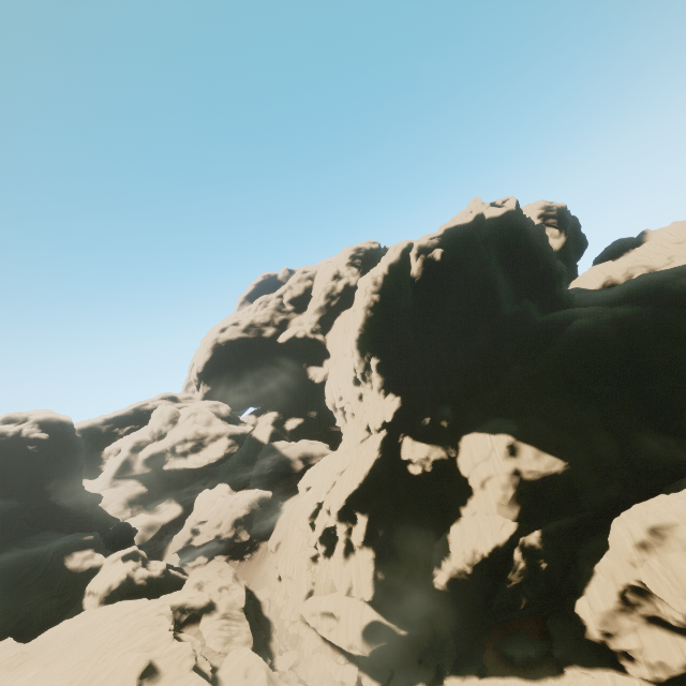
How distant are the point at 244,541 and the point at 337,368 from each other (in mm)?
35448

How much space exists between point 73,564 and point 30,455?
80.3 ft

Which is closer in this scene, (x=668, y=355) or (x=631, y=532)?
(x=631, y=532)

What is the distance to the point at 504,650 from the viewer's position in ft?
104

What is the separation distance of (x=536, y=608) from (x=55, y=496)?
74.3 m

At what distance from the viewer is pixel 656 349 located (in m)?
37.3

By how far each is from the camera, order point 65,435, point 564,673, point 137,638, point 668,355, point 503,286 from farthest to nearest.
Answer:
point 65,435
point 503,286
point 668,355
point 137,638
point 564,673

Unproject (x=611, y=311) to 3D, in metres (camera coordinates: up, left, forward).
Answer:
(3.99, -33.88, 43.28)

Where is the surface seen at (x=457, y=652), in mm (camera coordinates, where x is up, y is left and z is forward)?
(-30061, -11097, 33344)

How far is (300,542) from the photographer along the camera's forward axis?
4959cm

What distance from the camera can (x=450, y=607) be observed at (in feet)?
109

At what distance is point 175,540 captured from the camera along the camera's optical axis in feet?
210

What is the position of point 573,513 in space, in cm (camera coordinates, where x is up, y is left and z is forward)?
(-1645, -2222, 3300)

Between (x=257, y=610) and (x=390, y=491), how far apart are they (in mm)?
26551

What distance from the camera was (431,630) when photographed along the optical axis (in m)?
34.8

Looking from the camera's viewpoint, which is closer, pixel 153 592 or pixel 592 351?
pixel 592 351

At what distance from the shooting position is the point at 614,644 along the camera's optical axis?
26188mm

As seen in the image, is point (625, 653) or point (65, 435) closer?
point (625, 653)

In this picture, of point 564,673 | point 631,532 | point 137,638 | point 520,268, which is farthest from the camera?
point 520,268

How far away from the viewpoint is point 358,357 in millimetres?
46625

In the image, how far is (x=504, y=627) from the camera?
33.7 metres

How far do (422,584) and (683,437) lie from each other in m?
29.7

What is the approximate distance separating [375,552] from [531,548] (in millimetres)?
15207
